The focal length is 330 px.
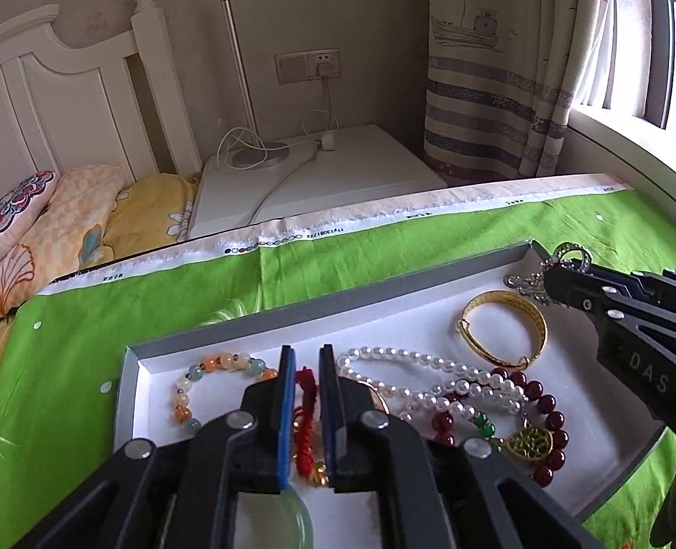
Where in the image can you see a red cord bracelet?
[306,413]

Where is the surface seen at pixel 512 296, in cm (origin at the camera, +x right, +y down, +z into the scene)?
(12.3, 1.5, 20.9)

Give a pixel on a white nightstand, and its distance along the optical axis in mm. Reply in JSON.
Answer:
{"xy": [330, 174], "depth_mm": 685}

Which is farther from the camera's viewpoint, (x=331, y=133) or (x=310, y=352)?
(x=331, y=133)

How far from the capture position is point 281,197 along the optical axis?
0.632 m

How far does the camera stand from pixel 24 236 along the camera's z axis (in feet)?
1.594

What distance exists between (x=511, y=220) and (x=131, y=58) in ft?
2.944

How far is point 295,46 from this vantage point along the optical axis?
726 mm

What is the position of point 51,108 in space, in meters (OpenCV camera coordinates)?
(-0.773, -0.469, 0.566)

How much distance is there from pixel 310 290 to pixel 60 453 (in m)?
0.219

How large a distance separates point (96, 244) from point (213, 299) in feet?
1.857

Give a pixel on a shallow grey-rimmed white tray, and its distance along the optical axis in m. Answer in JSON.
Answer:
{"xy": [212, 325], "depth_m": 0.183}

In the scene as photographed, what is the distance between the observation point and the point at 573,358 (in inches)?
6.89

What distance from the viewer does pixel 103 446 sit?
14.7 centimetres

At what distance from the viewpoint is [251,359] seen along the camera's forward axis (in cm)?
19.1

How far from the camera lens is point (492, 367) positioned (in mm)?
178

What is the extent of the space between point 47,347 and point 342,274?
271 mm

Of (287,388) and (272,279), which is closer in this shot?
(287,388)

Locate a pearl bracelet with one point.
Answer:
[422,373]

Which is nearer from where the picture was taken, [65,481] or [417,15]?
[65,481]

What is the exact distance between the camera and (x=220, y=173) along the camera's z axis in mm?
756
